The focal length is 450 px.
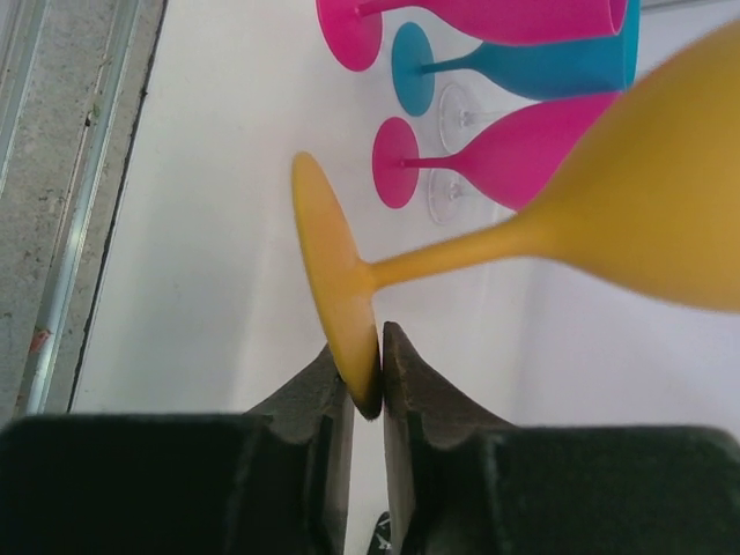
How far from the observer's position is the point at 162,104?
0.204 metres

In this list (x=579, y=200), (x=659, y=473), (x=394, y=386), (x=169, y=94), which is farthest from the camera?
(x=169, y=94)

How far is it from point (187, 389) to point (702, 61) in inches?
9.49

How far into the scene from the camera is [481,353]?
2.044 ft

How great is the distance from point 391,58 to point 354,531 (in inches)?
14.03

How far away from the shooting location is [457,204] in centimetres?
49.4

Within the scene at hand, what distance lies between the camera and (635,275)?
11.0cm

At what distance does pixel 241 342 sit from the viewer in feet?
0.851

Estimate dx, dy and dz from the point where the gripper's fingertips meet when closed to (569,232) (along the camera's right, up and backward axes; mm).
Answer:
(53, 28, 32)

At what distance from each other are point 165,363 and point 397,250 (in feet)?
0.741

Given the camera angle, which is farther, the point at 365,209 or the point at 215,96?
the point at 365,209

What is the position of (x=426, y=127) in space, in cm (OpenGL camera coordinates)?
(4.8, 13.8, -41.6)

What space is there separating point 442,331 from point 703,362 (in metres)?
0.456

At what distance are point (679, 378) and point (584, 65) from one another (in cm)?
59.0

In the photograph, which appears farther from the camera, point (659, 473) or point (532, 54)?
point (532, 54)

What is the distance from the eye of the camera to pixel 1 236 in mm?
160

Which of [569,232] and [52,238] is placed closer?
[569,232]

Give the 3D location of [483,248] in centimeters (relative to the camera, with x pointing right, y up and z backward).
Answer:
(3.2, 0.9, -13.2)

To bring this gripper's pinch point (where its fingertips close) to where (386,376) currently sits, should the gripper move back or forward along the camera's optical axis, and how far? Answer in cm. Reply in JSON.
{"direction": "back", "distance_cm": 5.3}

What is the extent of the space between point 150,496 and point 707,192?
0.112m

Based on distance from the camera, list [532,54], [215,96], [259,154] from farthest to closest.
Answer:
[532,54], [259,154], [215,96]

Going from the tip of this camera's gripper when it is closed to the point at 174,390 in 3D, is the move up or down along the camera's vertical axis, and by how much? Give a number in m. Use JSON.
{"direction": "down", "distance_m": 0.040}

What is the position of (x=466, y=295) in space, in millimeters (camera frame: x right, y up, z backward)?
(112, -22, -548)

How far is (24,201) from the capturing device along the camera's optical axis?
0.539 ft

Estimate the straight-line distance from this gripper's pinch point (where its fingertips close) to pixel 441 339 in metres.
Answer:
0.360

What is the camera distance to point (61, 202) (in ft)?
0.573

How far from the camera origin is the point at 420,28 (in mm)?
387
